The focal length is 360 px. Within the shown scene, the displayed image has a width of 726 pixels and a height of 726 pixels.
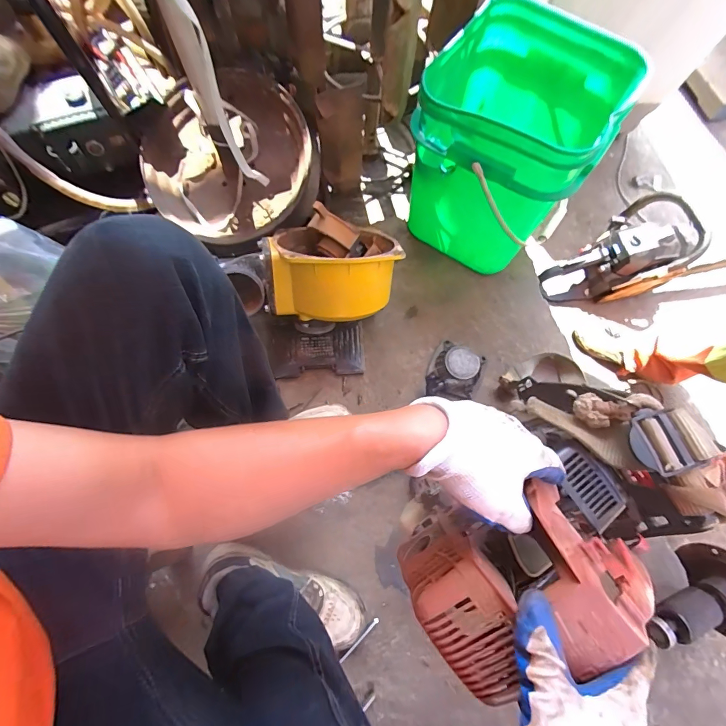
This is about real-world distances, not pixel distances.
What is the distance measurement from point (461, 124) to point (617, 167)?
36.17 inches

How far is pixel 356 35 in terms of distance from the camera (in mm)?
831

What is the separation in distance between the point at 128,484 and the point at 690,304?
136.2 centimetres

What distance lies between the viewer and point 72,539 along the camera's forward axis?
0.251 metres

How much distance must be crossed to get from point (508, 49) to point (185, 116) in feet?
2.049

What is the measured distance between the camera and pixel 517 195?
629 mm

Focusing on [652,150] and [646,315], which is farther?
[652,150]

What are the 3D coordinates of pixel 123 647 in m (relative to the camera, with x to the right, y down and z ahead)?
(-0.213, 0.254, 0.321)

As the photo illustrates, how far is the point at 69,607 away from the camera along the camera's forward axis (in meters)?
0.323

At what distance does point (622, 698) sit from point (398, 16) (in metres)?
0.782

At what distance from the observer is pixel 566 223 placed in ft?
3.502

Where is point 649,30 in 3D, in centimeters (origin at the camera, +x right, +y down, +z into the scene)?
(67.9, -78.6, 87.0)

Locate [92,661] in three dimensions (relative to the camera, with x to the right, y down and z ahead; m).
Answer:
(-0.237, 0.261, 0.316)

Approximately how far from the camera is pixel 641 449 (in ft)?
1.092

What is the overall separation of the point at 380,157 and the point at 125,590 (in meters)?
0.984

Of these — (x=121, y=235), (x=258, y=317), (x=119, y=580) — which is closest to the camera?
(x=121, y=235)

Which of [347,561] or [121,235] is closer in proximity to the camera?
[121,235]

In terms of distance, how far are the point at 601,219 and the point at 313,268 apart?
0.976 meters

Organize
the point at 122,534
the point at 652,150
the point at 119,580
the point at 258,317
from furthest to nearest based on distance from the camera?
the point at 652,150, the point at 258,317, the point at 119,580, the point at 122,534

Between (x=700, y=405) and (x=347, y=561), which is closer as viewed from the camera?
(x=347, y=561)

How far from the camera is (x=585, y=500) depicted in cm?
36.7

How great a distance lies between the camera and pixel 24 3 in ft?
2.527

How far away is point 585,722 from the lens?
206 mm
